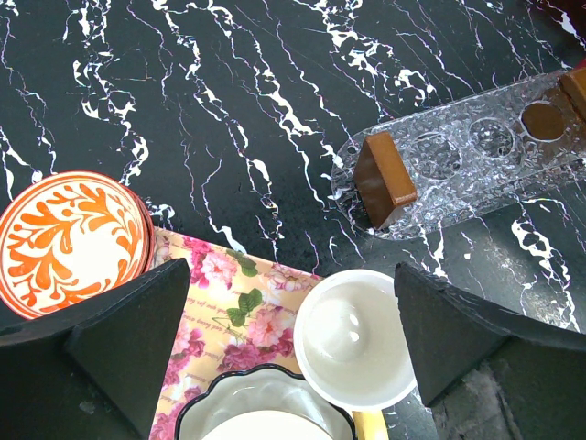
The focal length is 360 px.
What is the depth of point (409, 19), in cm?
39.3
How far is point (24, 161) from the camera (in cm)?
36.0
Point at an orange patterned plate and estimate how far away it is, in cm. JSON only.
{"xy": [74, 237], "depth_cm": 30.3}
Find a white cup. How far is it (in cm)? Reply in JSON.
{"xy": [349, 336], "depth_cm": 29.0}
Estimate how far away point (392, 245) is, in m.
0.331
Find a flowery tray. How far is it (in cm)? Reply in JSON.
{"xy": [244, 298], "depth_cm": 31.8}
